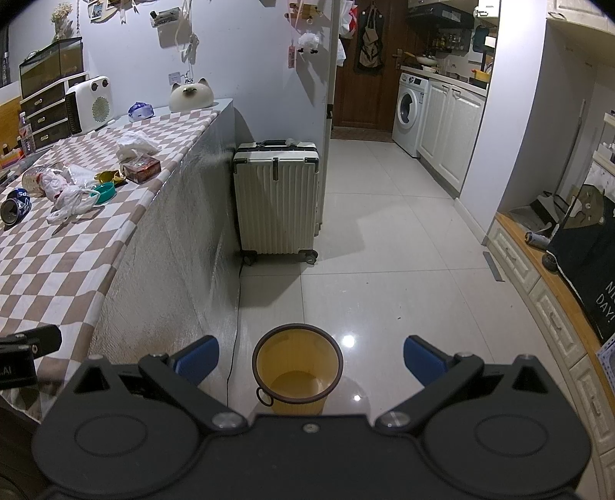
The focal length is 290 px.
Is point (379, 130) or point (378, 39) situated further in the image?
point (379, 130)

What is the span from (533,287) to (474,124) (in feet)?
3.82

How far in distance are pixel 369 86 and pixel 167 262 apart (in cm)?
323.4

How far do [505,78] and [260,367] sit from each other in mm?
1945

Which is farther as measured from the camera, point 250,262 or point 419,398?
point 250,262

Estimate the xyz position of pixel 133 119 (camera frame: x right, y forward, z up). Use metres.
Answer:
(-0.685, 0.819, 0.563)

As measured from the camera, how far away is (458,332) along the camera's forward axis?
1.14 meters

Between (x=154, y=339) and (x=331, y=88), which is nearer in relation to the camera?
(x=154, y=339)

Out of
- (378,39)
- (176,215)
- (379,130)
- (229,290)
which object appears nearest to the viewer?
(176,215)

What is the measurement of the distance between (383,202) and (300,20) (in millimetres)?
1325

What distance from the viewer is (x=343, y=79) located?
272.1cm

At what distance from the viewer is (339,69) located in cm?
262.7

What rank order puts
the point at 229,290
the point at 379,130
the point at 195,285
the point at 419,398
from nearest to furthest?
the point at 419,398 → the point at 195,285 → the point at 229,290 → the point at 379,130

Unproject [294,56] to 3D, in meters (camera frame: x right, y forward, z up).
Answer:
(-0.080, 0.942, 0.866)

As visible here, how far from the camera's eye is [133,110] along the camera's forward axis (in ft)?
2.67

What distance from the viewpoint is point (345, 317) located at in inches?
47.13

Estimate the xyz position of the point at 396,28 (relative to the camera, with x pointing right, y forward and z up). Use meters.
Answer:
(0.923, 2.277, 2.678)

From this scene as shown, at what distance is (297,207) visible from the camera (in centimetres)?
120.5

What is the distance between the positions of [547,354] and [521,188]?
0.96 meters

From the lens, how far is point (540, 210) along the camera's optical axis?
4.385ft

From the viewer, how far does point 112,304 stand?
26.6cm

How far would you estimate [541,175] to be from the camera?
1266mm

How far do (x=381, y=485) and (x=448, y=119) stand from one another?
2447 millimetres
